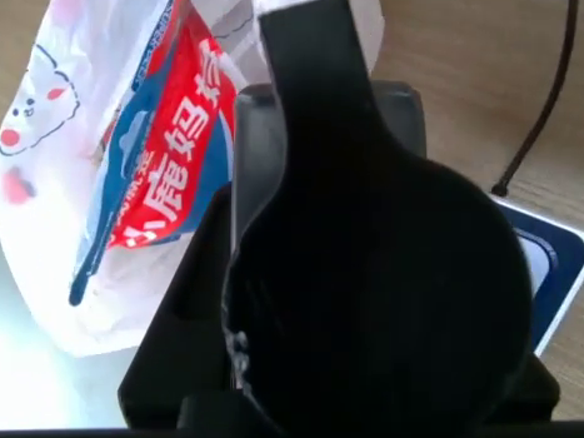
How far from the camera would you say point 560,204 is? I need it in millimetres. -> 245
what is distance of point 520,60 to the camera
I need it in millimetres. -> 260
What is the distance between the camera and the scanner at 553,260? I need it in millimetres. -> 238
